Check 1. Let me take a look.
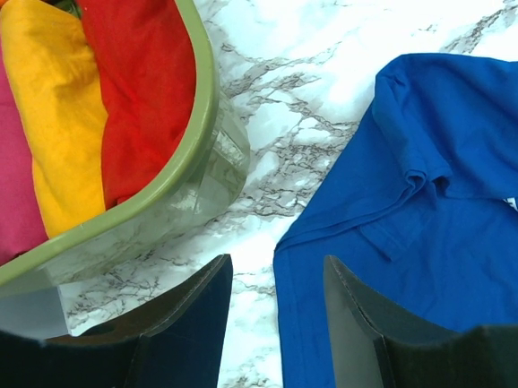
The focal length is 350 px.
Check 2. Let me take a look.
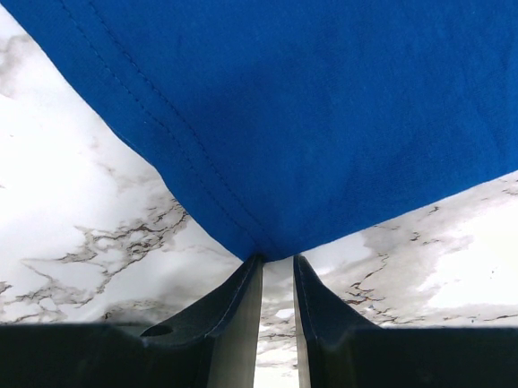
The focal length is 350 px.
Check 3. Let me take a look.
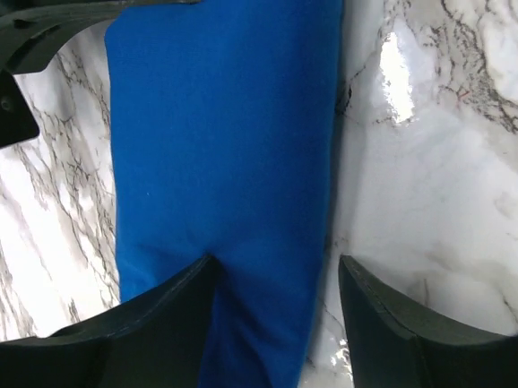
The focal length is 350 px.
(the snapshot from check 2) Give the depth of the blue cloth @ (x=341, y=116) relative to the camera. ~0.112 m
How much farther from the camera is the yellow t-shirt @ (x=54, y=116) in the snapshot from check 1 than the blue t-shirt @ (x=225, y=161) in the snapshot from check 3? 0.140 m
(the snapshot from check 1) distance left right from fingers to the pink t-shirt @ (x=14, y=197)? 0.213 m left
